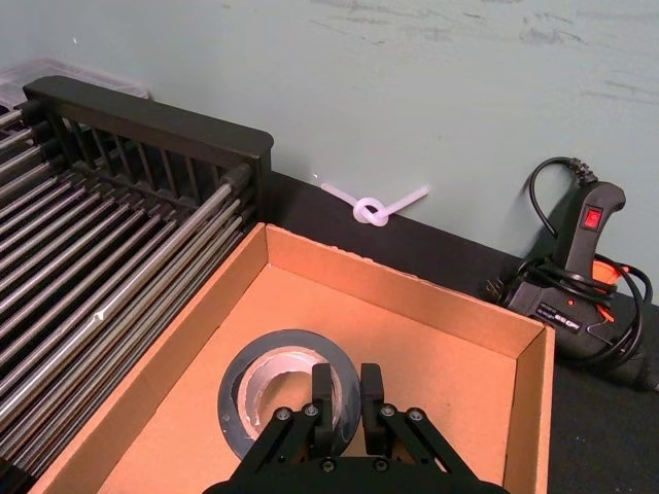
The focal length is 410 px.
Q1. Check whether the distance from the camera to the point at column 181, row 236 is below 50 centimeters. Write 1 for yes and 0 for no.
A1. 1

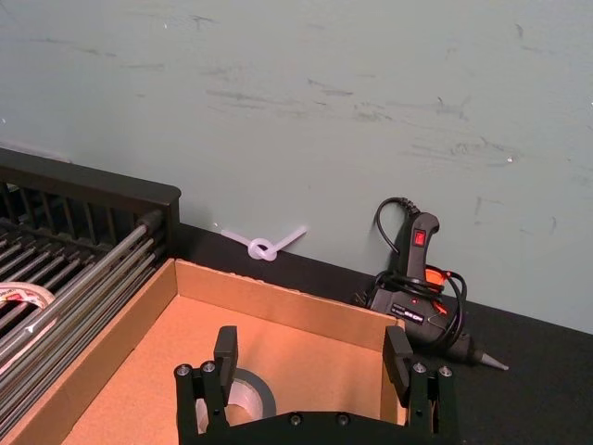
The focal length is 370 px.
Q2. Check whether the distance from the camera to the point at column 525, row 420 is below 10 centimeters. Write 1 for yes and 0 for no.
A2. 0

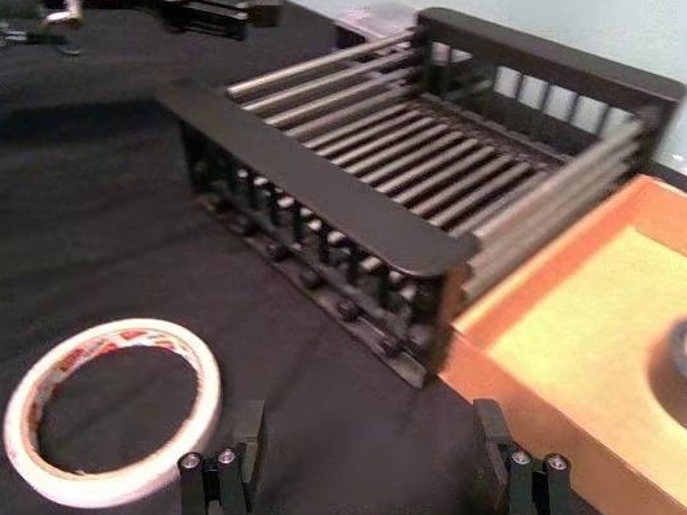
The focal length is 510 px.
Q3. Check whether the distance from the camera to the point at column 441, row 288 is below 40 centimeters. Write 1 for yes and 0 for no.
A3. 1

